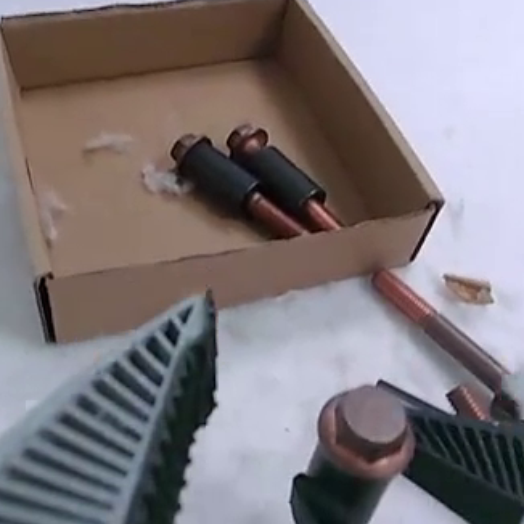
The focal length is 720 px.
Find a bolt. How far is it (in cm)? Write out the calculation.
Location: (370, 413)
Endpoints: (370, 386), (370, 460)
Size in pixels = 460 − 386 = 74 px
True size ≈ 1.6 cm
Distance = focal length × true size ÷ size in pixels = 720 × 1.6 ÷ 74 = 15.6 cm
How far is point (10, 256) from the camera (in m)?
0.30
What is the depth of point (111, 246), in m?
0.31
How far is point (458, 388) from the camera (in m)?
0.28
